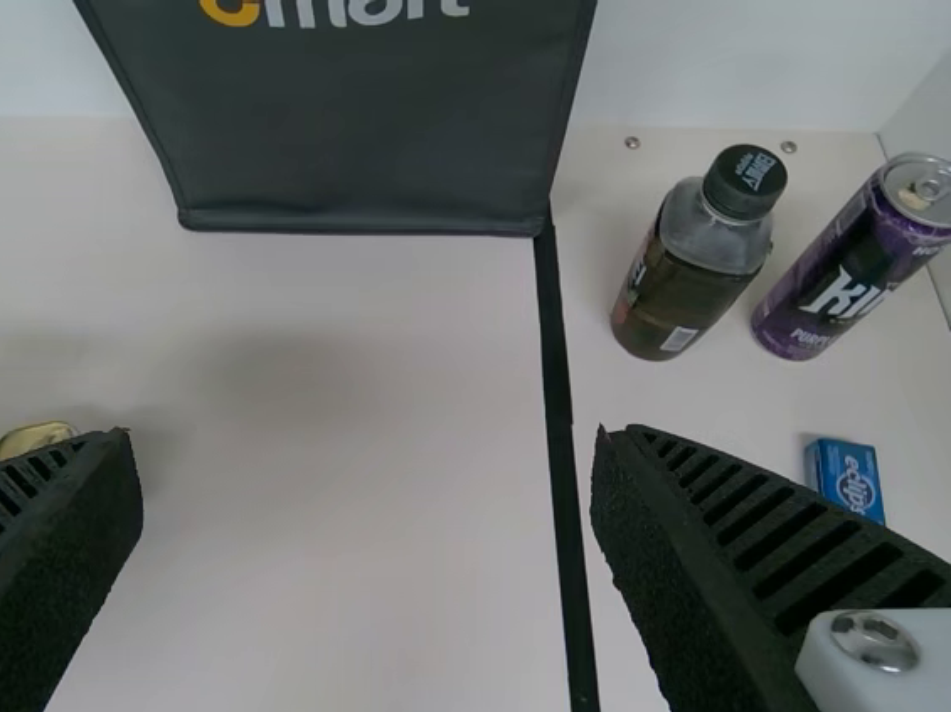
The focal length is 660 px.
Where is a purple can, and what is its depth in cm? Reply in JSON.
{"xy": [859, 255], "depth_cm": 39.6}
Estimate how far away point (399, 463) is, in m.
0.46
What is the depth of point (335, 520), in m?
0.44
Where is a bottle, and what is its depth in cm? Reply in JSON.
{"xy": [689, 261], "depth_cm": 39.0}
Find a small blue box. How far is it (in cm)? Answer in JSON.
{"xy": [847, 477], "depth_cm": 43.7}
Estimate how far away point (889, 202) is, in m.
0.37
